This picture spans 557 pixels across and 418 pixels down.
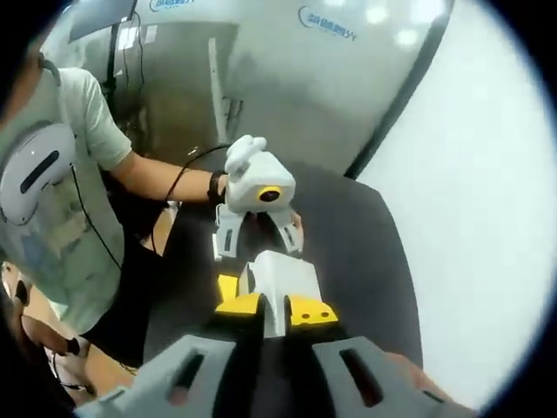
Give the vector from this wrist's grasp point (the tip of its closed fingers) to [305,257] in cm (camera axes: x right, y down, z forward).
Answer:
(5.0, 5.2, 26.4)

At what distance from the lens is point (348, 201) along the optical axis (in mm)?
585

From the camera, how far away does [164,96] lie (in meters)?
0.65

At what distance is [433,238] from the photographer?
417 millimetres

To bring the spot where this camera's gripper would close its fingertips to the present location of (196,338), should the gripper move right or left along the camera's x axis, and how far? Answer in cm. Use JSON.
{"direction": "left", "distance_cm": 4.3}

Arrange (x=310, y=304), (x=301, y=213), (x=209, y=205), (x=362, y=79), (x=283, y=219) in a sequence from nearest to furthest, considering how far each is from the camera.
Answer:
1. (x=310, y=304)
2. (x=283, y=219)
3. (x=209, y=205)
4. (x=301, y=213)
5. (x=362, y=79)

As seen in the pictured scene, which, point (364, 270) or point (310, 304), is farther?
point (364, 270)

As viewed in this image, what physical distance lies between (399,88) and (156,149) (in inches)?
53.37

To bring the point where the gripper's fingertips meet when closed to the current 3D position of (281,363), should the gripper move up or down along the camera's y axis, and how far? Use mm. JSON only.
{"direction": "down", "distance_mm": 209}

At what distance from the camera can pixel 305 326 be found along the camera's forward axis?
0.252 feet

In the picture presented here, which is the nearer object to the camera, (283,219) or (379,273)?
(283,219)

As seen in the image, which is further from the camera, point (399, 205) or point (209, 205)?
point (399, 205)

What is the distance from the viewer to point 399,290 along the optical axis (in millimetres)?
410

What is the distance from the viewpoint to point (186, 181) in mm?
303

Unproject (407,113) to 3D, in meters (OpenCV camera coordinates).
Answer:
(0.569, -0.413, 0.573)

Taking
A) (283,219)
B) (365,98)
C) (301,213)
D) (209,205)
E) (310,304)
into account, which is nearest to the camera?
(310,304)

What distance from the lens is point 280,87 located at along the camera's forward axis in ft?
2.11

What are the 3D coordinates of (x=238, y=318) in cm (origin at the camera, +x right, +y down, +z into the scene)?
(-1.9, 5.4, 7.8)

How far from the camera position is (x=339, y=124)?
75.5cm

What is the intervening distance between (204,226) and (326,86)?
0.70 meters

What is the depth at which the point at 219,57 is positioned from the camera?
536 mm

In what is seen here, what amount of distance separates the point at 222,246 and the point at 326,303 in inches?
10.34

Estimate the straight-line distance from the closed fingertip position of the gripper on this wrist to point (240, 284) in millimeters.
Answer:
69

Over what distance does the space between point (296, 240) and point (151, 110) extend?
1017 millimetres

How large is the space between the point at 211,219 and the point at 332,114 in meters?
0.68

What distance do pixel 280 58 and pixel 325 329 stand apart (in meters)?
0.79

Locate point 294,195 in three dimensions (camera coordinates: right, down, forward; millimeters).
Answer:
(49, -36, 511)
